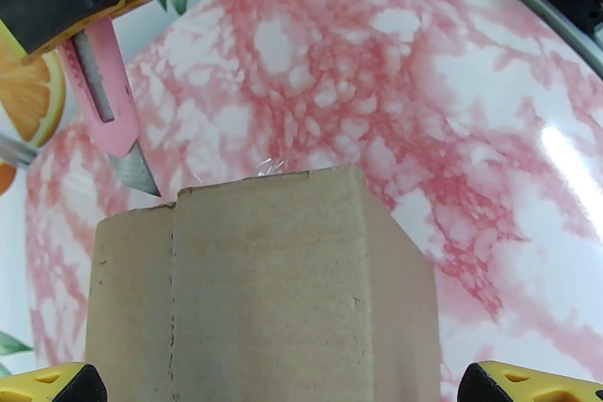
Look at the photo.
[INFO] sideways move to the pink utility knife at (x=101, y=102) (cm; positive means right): -6.4
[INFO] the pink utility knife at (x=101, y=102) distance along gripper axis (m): 0.095
